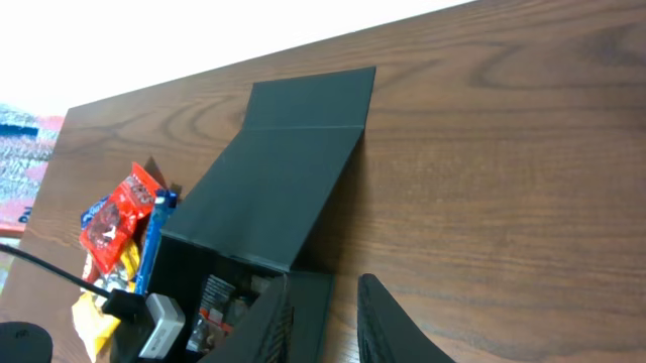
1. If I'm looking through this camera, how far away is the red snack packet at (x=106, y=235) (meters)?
0.517 m.
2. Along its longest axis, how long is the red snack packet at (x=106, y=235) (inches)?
6.1 in.
